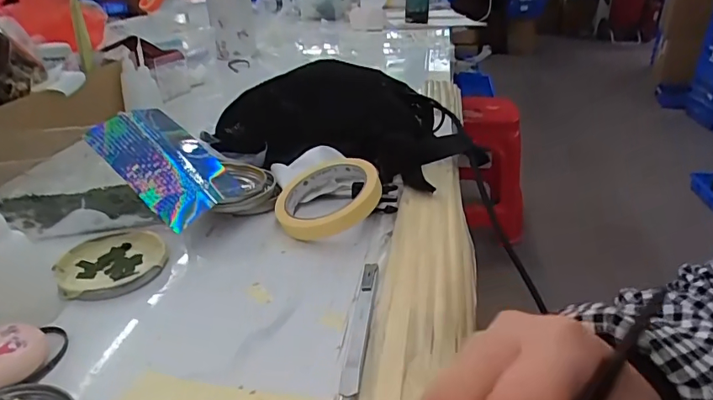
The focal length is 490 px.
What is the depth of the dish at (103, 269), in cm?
39.2
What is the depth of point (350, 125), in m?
0.532
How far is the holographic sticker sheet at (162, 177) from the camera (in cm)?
42.2
